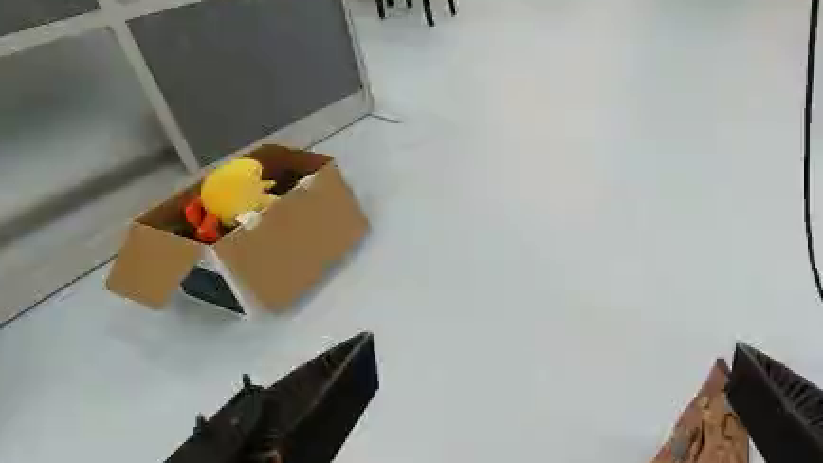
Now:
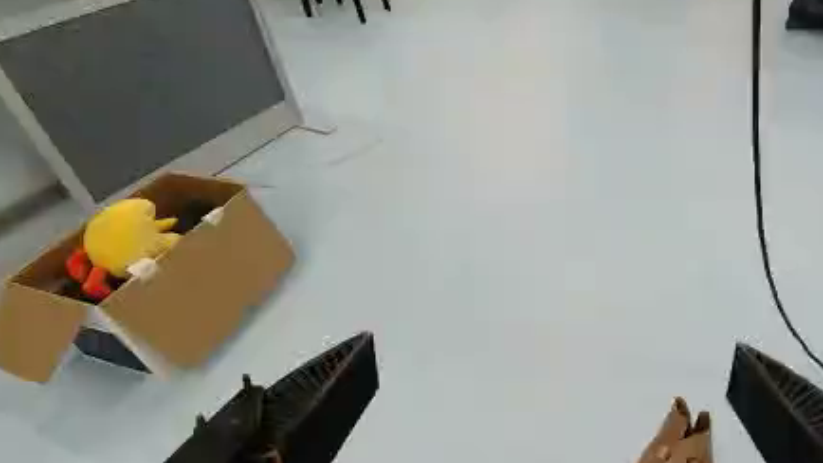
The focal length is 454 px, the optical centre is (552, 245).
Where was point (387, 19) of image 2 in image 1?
[454, 23]
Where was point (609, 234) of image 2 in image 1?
[655, 227]
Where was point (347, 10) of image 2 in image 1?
[417, 13]
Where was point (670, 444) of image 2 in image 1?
[710, 396]
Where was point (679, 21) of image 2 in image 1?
[734, 34]
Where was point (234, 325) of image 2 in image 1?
[314, 280]
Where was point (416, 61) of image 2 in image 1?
[478, 62]
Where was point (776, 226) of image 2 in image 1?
[822, 231]
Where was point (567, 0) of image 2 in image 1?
[624, 11]
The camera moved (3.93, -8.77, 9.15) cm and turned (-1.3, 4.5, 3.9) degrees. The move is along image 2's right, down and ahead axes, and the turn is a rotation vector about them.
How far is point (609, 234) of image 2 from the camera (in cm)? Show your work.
In image 1: (655, 227)
Lens distortion: small
With the camera's turn undone = (655, 227) rotated by (1.3, -4.5, -3.9) degrees = (616, 211)
Parallax in y = 211 - 234 = -23 px
Pixels from centre = 211 - 245 = -34 px
Depth = (focal length * move down - pixels from centre * move ahead) / parallax = (454 * (-8.77) - (-34) * 9.15) / (-23) = (-3981.58 - (-311.1)) / (-23) = -3670.48 / (-23) = 159.6 cm
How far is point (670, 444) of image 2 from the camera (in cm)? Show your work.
In image 1: (710, 396)
Lens distortion: small
With the camera's turn undone = (710, 396) rotated by (1.3, -4.5, -3.9) degrees = (679, 372)
Parallax in y = 372 - 444 = -72 px
Pixels from centre = 372 - 245 = 127 px
Depth = (focal length * move down - pixels from centre * move ahead) / parallax = (454 * (-8.77) - 127 * 9.15) / (-72) = (-3981.58 - 1162.05) / (-72) = -5143.63 / (-72) = 71.4 cm
